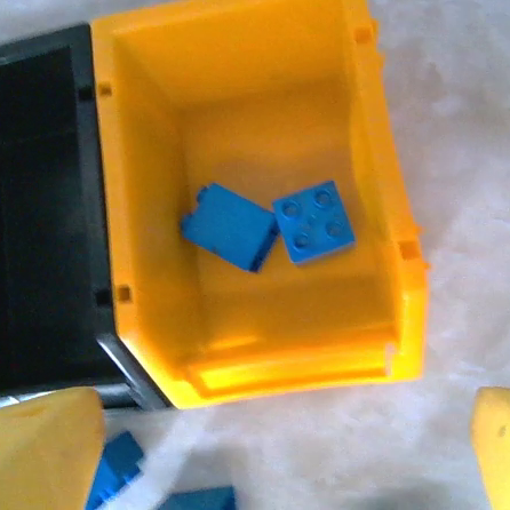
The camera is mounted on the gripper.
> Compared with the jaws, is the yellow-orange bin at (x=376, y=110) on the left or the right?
Right.
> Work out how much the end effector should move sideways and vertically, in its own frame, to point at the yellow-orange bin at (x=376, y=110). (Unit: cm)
Right 3.7 centimetres; up 4.1 centimetres.
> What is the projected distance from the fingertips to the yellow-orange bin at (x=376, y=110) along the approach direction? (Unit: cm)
11.5 centimetres.
